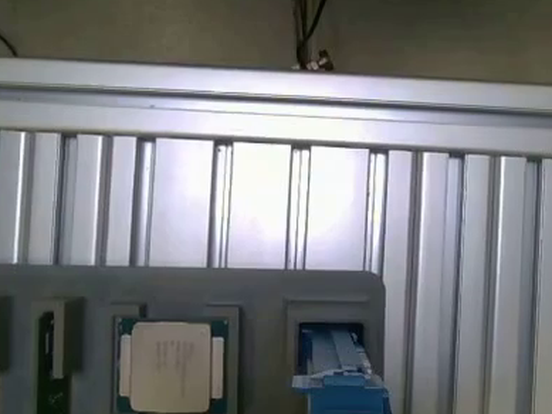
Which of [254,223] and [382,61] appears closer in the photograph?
[254,223]

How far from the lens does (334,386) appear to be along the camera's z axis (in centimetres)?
14.0

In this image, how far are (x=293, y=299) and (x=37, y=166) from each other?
0.481 feet

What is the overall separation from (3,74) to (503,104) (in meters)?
0.26

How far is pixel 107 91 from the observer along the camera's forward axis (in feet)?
0.95

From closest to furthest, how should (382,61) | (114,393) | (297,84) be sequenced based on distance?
(114,393) → (297,84) → (382,61)

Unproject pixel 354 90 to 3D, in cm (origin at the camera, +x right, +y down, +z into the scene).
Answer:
(4.0, -6.0, 28.5)

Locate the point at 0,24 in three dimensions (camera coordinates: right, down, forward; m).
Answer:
(-0.561, -0.372, 1.170)

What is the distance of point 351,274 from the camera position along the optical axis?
10.82 inches

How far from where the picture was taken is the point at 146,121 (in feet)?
0.94

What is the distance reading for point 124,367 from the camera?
0.26 metres

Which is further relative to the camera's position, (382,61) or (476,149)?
(382,61)

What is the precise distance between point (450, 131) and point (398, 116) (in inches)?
1.09

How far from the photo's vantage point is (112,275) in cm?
27.7

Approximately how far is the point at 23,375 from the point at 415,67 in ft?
3.32

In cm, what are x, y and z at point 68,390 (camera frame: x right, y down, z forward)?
(-10.1, 9.0, 27.3)

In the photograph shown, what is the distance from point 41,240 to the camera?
0.29 m

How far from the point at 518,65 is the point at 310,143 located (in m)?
1.00

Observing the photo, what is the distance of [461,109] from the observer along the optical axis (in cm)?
28.4

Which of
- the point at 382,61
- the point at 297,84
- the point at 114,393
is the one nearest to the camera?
the point at 114,393

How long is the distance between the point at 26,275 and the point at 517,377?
0.25m

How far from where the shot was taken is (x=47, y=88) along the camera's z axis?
11.48 inches
